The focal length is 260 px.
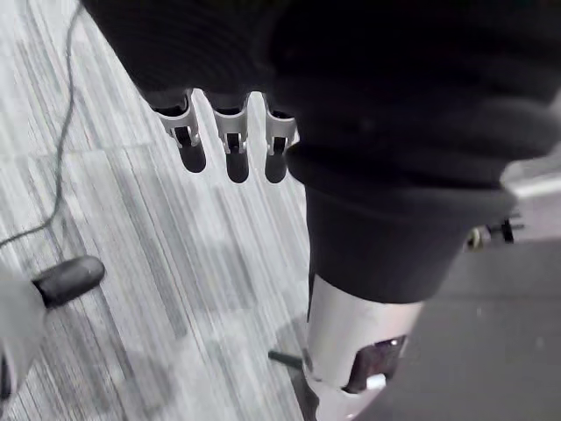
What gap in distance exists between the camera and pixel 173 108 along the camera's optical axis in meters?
0.110

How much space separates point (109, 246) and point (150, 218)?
10.0 centimetres

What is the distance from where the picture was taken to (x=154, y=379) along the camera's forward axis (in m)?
0.577

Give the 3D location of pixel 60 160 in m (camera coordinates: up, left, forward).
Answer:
(0.120, 0.464, 0.533)

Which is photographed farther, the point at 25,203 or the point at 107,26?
the point at 25,203

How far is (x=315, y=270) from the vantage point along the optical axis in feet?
0.265

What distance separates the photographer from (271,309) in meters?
0.761

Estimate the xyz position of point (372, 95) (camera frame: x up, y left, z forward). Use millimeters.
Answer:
(23, -16, 50)

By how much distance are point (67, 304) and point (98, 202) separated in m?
0.212

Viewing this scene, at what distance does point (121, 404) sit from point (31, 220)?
41.1 centimetres

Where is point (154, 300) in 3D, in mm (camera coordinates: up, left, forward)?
(-186, 301, 595)

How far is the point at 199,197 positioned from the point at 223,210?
0.231ft

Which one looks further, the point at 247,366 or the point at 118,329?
the point at 247,366

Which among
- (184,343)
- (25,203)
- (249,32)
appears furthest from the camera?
(184,343)

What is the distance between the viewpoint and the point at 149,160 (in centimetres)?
62.1

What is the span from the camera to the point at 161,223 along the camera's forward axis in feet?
2.039

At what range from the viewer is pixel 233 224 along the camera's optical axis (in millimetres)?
722

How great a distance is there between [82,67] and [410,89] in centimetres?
76.0

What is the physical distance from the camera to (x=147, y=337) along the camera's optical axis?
1.904 feet

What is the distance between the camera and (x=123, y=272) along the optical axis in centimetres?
56.9

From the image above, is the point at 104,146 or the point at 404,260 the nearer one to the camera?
the point at 404,260

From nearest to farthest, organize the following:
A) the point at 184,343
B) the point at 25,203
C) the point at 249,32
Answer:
the point at 249,32 → the point at 25,203 → the point at 184,343

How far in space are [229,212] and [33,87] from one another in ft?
1.561
